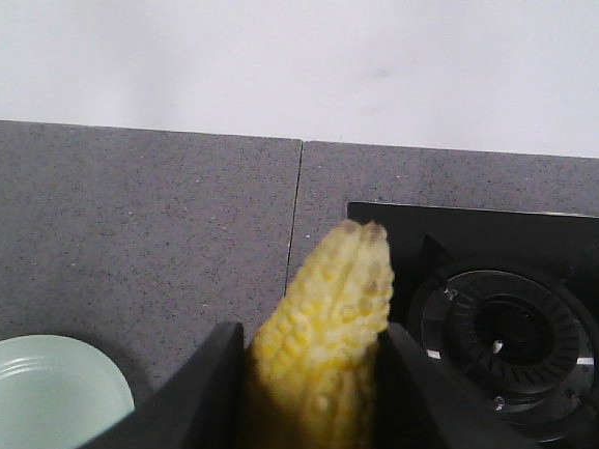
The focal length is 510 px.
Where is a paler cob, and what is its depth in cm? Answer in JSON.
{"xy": [332, 301], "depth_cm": 10.8}
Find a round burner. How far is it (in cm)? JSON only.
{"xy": [508, 331], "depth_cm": 44.9}
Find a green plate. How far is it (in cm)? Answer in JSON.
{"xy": [40, 404], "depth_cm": 43.2}
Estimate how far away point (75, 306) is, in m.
0.501
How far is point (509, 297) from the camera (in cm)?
47.9
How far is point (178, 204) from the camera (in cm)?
58.9
